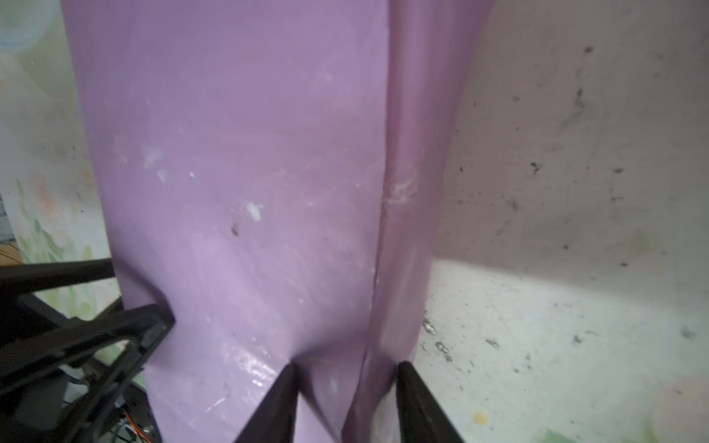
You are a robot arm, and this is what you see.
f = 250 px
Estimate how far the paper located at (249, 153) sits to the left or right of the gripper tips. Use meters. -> 0.028 meters to the left
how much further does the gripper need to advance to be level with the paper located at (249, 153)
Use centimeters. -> 1.4 centimeters
